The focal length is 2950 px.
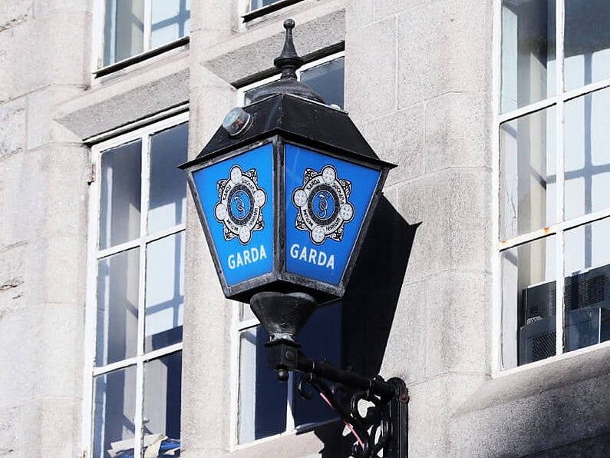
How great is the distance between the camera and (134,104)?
45.0 feet

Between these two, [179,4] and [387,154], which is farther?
[179,4]

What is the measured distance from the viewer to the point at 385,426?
36.4ft

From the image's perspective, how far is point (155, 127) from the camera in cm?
1370

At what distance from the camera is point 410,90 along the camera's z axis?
1184 centimetres

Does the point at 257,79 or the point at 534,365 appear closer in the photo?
the point at 534,365

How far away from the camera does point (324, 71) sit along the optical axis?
1280 centimetres

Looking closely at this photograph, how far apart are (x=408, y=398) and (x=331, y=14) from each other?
215 centimetres

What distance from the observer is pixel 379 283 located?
37.9 feet

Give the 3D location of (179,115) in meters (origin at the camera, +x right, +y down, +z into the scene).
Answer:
(-0.58, -0.52, 13.57)

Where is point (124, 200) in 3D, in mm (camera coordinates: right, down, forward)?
(-847, -132, 13840)

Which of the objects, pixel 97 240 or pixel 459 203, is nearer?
pixel 459 203

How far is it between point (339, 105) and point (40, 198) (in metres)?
1.91

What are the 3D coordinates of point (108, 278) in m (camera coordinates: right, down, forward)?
(-0.91, 0.23, 13.72)

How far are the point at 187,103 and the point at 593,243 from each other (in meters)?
3.01

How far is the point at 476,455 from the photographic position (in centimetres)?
1074

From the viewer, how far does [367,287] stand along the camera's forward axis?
11616 millimetres

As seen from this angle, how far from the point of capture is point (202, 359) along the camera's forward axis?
1264 cm

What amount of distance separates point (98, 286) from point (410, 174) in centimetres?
256

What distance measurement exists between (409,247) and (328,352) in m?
0.80

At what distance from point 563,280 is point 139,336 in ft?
9.32
